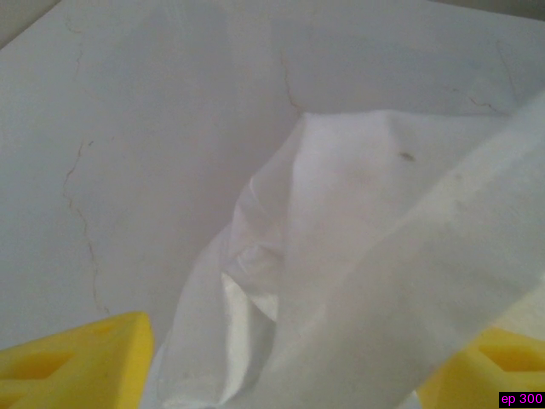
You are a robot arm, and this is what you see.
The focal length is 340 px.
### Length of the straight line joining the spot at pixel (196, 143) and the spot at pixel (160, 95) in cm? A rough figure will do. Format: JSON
{"answer_cm": 9}

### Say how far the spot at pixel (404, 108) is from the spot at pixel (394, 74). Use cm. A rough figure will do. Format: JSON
{"answer_cm": 6}

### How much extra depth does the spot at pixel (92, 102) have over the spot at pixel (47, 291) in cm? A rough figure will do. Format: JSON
{"answer_cm": 11}

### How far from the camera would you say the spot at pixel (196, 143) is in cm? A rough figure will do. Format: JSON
{"answer_cm": 36}

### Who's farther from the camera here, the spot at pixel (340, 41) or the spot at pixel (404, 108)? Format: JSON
{"answer": "spot at pixel (340, 41)"}

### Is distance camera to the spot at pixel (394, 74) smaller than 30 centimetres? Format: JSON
{"answer": false}

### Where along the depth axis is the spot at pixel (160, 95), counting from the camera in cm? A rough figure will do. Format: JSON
{"answer_cm": 40}

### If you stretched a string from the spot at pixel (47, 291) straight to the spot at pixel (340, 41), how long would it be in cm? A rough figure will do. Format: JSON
{"answer_cm": 44}

